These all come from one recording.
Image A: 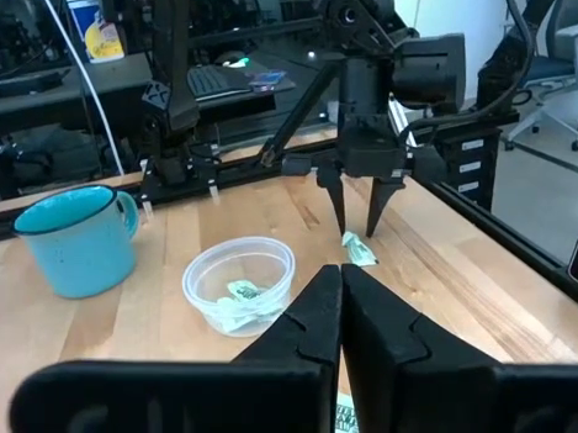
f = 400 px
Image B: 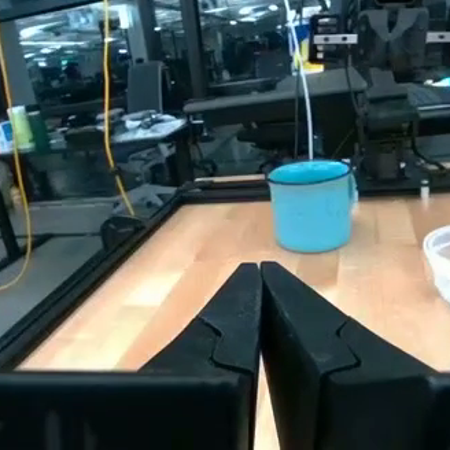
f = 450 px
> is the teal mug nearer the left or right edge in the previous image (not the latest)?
left
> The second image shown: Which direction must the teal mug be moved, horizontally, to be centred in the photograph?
left
